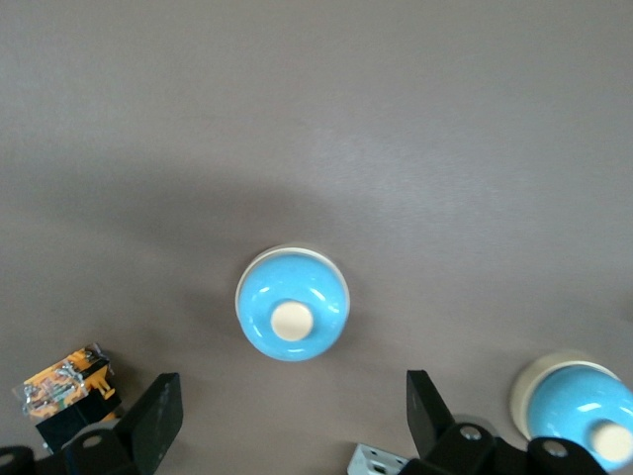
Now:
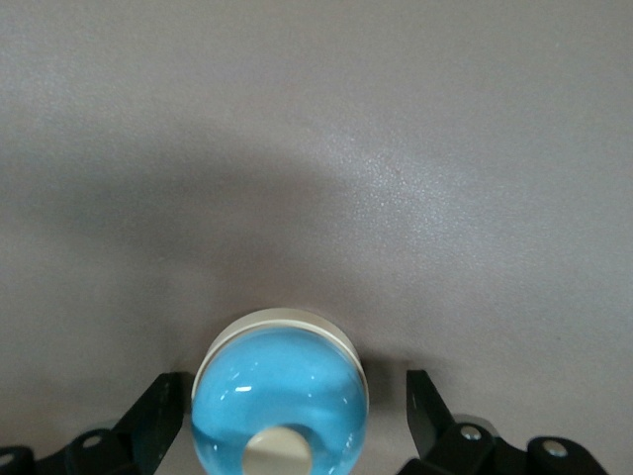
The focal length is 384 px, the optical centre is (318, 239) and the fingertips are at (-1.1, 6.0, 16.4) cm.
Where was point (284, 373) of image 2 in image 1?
[291, 276]
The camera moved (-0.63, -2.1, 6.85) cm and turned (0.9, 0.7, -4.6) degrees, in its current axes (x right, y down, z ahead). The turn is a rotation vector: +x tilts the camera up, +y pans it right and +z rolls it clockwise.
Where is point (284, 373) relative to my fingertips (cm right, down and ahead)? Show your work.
In image 1: (291, 276)
Lens distortion: small
Corrected for the turn = (291, 276) rotated by (-0.9, -0.7, 4.6) degrees = (283, 280)
Disparity in y = 280 − 373 = -93 px
Pixels from centre = 280 − 239 = 41 px
Depth = (focal length × move down − pixels from centre × move ahead) ÷ disparity = (384 × (-2.1) − 41 × 6.85) ÷ (-93) = (-806.4 − 280.85) ÷ (-93) = -1087.25 ÷ (-93) = 11.7 cm
Right of the camera = (x − centre x) × depth ÷ focal length = (284 − 318) × 11.7 ÷ 384 = -1.0 cm
Down from the camera = (y − centre y) × depth ÷ focal length = (373 − 239) × 11.7 ÷ 384 = 4.1 cm
Offset = (right, down, depth) − fingertips = (-1.0, 4.1, 11.7) − (-1.1, 6.0, 16.4) = (0.1, -1.9, -4.7) cm
Between the fingers? no
